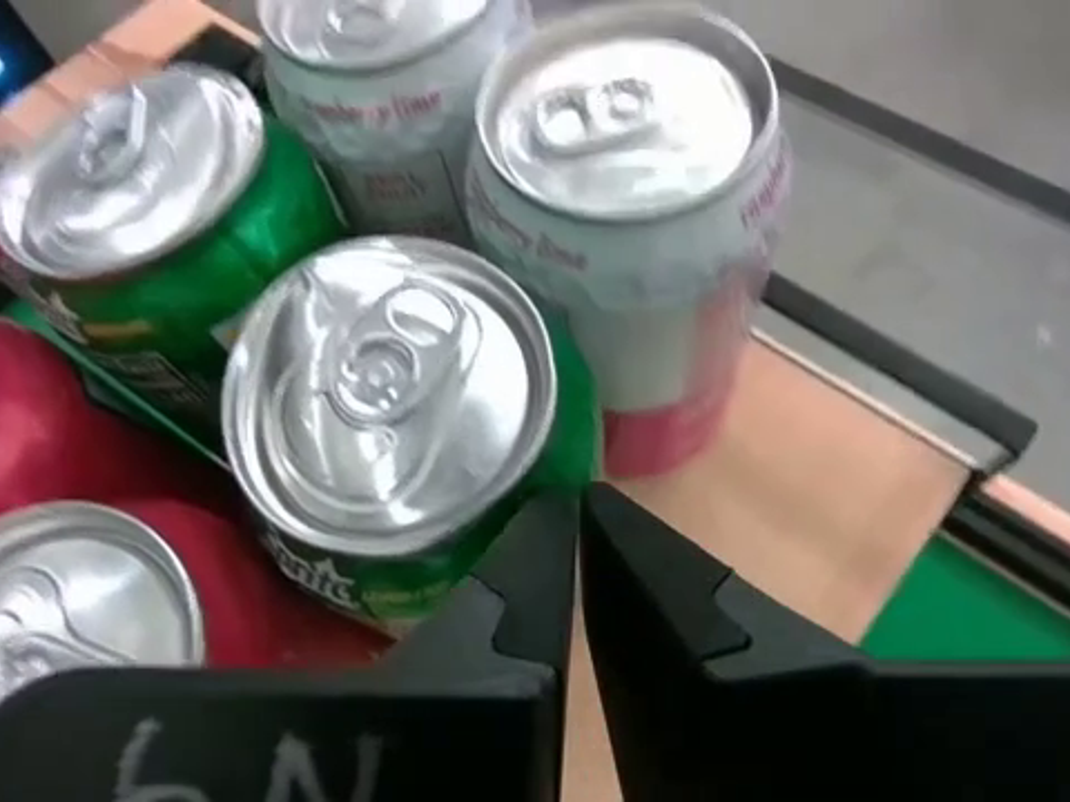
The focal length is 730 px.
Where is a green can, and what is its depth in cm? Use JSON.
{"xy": [393, 422], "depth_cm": 10.7}
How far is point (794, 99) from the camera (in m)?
1.519
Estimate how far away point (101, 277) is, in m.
0.130
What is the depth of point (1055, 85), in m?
1.438
